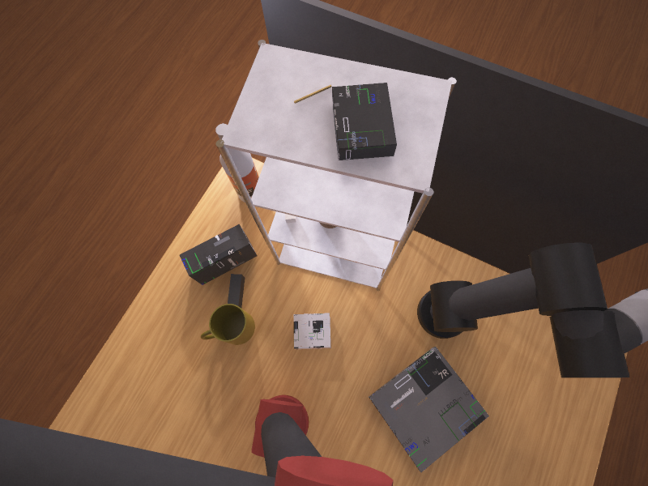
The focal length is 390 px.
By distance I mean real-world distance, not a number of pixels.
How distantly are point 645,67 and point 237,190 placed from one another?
89.82 inches

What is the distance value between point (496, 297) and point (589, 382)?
0.44 m

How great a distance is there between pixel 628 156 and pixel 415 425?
784 millimetres

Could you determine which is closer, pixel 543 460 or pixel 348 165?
pixel 348 165

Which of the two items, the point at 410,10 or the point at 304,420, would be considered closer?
the point at 304,420

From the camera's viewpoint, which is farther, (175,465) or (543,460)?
(543,460)

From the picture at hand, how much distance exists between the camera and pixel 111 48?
2.16 m

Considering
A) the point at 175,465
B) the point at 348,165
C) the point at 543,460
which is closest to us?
the point at 175,465

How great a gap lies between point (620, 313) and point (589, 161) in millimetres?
457

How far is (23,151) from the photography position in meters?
1.96

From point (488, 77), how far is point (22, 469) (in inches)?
39.58

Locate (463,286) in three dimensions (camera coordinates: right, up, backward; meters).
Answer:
(0.315, -0.098, -0.878)

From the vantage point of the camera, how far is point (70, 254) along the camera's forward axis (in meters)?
1.77

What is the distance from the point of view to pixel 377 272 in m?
1.04

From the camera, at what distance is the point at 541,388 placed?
3.097 ft

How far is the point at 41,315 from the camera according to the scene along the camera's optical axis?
1687 mm

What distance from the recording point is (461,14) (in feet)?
7.14

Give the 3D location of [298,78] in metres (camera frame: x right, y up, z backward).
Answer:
(-0.036, 0.230, -0.545)

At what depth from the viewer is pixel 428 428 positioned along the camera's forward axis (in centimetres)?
89.8

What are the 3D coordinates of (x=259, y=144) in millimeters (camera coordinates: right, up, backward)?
(-85, 129, -512)

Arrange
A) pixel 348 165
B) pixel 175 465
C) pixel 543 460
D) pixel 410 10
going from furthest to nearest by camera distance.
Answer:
pixel 410 10 → pixel 543 460 → pixel 348 165 → pixel 175 465

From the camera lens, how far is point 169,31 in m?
2.19

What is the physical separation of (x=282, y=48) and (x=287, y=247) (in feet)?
1.92
